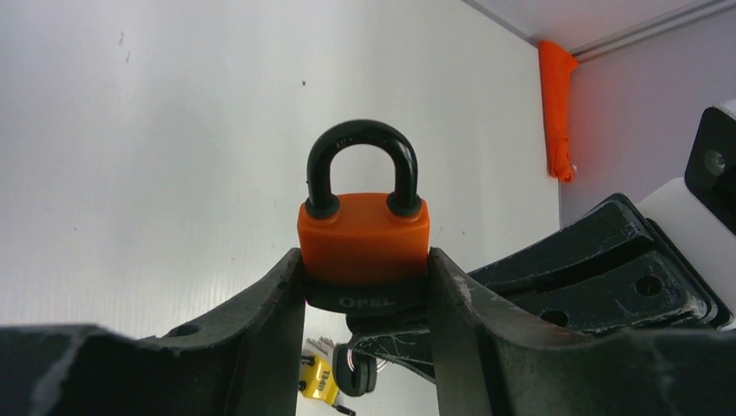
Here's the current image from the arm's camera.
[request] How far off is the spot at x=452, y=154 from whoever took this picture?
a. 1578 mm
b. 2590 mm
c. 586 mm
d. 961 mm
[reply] c. 586 mm
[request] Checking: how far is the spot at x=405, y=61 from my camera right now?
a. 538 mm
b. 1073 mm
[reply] a. 538 mm
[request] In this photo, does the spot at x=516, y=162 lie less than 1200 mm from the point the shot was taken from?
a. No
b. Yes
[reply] b. Yes
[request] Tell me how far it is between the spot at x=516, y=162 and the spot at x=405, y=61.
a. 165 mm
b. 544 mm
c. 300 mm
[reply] c. 300 mm
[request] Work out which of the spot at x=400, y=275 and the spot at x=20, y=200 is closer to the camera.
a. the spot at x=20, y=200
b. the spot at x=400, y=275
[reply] b. the spot at x=400, y=275
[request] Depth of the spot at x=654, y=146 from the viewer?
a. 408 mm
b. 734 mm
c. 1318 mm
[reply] b. 734 mm
